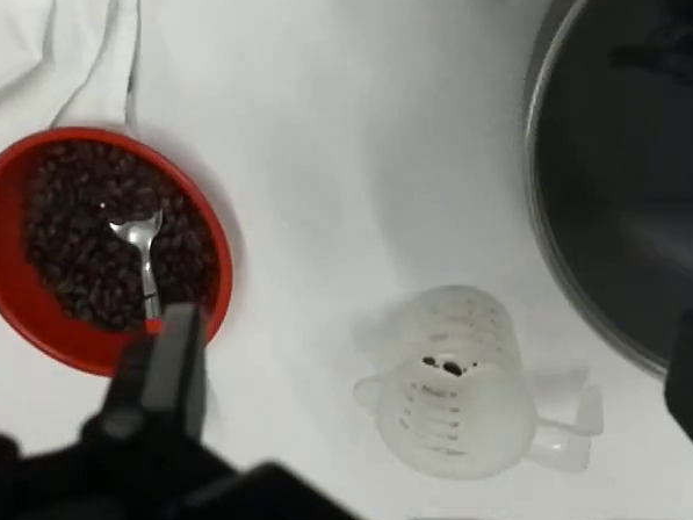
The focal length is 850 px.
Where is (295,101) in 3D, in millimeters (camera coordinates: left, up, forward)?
(29, 90, 481)

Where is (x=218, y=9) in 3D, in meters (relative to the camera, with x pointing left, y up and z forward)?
(0.071, 0.139, 0.464)

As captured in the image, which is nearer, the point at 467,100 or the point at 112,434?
the point at 112,434

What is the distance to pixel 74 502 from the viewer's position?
109mm

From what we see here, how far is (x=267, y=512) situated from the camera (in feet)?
0.302

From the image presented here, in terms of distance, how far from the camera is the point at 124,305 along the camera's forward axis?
0.531 m

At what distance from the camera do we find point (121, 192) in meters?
0.502

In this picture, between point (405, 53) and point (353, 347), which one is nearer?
point (405, 53)

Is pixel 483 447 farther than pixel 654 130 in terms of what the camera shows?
Yes

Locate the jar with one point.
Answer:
[453,411]

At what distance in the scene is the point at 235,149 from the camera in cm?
49.9

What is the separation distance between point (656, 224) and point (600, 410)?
0.458 feet

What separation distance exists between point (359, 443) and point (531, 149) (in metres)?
0.294

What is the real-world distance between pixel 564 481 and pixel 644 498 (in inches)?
1.92

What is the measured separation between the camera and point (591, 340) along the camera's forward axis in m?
0.516

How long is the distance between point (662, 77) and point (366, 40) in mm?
148

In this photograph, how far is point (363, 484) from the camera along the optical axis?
1.946ft

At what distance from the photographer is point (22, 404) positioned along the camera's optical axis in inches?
24.30
